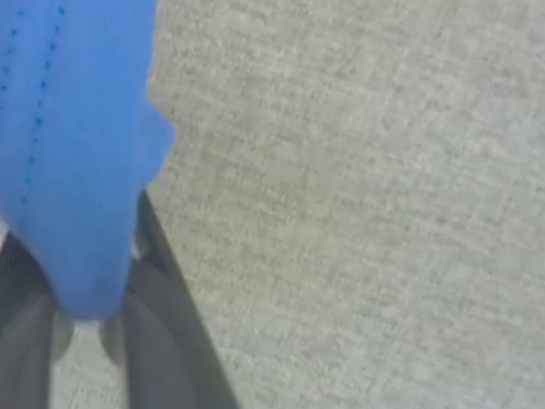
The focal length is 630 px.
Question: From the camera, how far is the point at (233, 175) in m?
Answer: Close to 0.134 meters.

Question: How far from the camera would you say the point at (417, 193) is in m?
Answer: That's 0.143 meters.

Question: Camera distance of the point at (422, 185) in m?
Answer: I'd say 0.142 meters.

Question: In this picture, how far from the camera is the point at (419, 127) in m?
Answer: 0.138 meters, roughly.

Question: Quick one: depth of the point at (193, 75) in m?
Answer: About 0.126 meters.

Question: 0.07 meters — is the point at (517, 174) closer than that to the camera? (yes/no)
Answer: No.

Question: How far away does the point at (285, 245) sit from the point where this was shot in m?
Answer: Maybe 0.141 meters.

